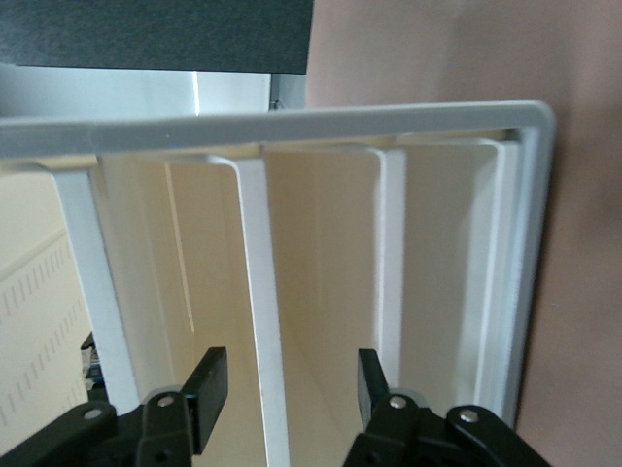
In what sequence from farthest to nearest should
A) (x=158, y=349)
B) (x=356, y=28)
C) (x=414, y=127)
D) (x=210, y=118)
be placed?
(x=356, y=28)
(x=158, y=349)
(x=414, y=127)
(x=210, y=118)

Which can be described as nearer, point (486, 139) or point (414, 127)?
point (414, 127)

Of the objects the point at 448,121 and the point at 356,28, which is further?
the point at 356,28

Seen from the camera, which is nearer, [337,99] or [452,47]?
[452,47]

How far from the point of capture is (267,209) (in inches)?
6.47

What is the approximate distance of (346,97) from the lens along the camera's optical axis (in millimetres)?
456

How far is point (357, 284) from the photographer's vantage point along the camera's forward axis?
22.7 cm

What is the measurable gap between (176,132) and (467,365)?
0.737 feet

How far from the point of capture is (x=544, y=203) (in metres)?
0.208

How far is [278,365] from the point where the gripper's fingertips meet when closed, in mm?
20

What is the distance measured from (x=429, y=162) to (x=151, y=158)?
0.146 metres

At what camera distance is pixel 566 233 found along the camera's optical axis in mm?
197

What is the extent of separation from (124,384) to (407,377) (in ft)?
0.710

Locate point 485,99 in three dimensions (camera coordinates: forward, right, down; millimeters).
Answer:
(242, 111, -89)

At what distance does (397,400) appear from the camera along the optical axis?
11.6 centimetres

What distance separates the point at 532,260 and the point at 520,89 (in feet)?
0.324

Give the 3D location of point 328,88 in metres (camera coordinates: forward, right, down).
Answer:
(0.507, 0.020, -0.202)

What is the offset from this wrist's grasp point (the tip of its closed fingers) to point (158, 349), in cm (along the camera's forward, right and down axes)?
(5.6, -8.1, 0.4)

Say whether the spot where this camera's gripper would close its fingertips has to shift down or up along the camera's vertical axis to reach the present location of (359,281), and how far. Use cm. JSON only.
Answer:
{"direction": "up", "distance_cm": 3.6}

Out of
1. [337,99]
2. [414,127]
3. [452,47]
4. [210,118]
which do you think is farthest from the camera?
[337,99]

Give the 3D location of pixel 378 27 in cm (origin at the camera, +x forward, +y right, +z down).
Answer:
(36.6, 6.3, -20.5)

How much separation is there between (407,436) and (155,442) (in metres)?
0.062

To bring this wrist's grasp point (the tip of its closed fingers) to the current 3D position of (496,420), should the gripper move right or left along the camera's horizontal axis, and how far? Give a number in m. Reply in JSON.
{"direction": "right", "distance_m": 0.062}

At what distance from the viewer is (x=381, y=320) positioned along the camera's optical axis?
0.199 metres

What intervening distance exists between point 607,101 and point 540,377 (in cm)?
15.3

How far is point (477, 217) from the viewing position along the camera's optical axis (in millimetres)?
223

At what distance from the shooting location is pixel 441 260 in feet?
0.849
